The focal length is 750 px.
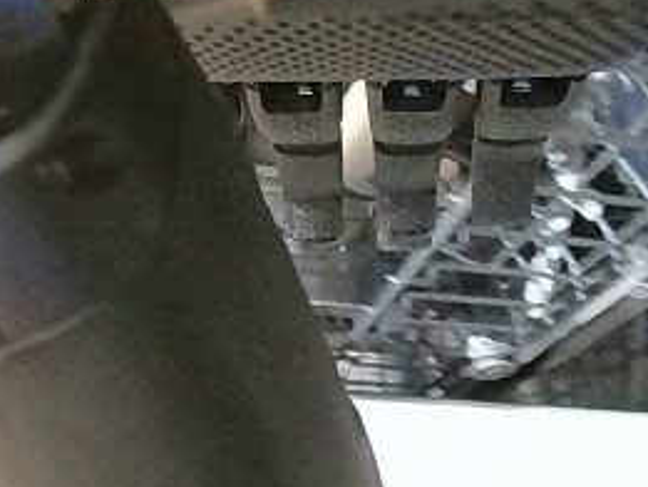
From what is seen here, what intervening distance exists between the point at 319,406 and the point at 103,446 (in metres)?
0.02

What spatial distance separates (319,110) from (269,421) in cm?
8.6

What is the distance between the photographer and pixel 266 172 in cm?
15.7

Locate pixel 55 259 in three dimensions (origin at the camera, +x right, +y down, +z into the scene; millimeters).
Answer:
(-19, 1, 54)

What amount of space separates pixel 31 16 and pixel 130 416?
0.096 ft

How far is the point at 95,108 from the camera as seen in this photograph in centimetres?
5.5

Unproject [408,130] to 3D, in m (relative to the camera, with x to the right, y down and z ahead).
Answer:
(0.017, -0.022, 0.153)

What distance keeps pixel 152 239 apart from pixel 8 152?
1.1 centimetres

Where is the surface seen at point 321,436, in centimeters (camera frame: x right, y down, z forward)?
(0.0, 1.8, 7.0)

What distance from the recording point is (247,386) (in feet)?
0.20

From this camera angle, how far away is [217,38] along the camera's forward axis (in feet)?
0.27

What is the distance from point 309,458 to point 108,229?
28 millimetres

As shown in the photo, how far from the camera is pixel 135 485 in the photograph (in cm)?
6.0

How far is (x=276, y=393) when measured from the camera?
0.07m

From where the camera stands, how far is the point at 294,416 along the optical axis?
6.6 cm

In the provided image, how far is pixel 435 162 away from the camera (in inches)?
6.58

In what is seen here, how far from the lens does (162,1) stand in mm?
69
